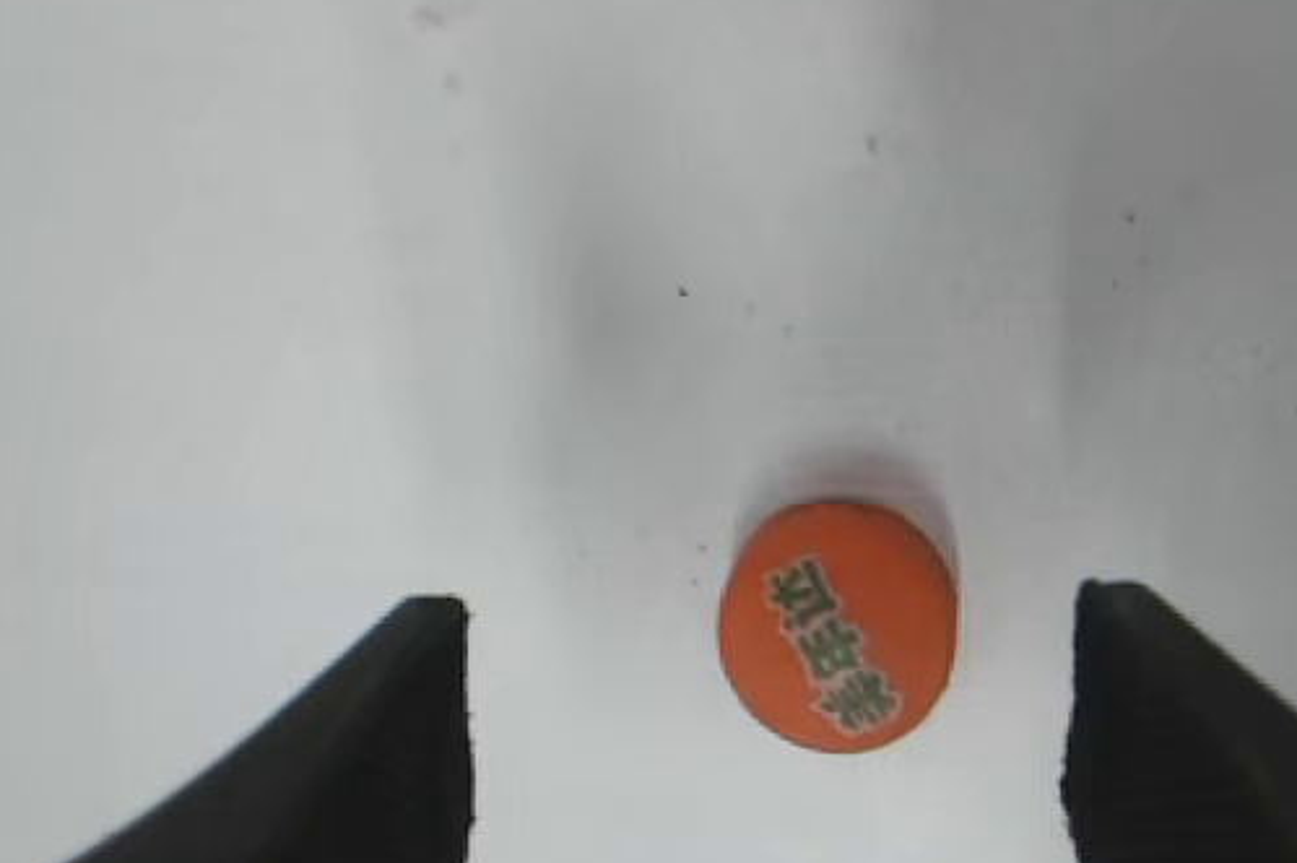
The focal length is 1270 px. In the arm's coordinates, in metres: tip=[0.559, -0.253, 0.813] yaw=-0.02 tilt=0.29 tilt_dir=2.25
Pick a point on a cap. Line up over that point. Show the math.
Cap: pixel (838, 622)
Where the gripper would land: (798, 626)
Error right in the picture ≈ 0.004 m
Error up in the picture ≈ 0.000 m
Picture right, in the arm's axes = (cos(yaw), sin(yaw)) = (cos(-0.02), sin(-0.02)) = (1.000, -0.020)
Picture up, in the arm's axes = (-sin(yaw), cos(yaw)) = (0.020, 1.000)
Move = error right × picture right + error up × picture up = 0.004 × (1.000, -0.020) + 0.000 × (0.020, 1.000) = (0.004, 0.000) m
Target = tip + move = (0.559, -0.253) + (0.004, 0.000) = (0.563, -0.253) m
Length of the move = √(0.004² + 0.000²) = 0.004 m
Already lined up (within 0.02 m)? 0.004 < 0.02, so yes
